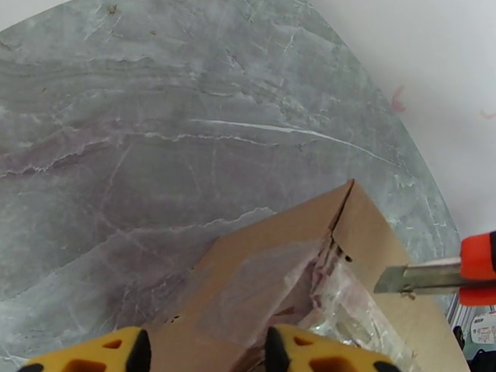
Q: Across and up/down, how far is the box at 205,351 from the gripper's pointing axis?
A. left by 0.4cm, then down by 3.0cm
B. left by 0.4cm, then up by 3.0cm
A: A
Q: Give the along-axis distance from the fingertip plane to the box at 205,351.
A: 1.4cm
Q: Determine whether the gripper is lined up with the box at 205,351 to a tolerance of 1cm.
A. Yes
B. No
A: B
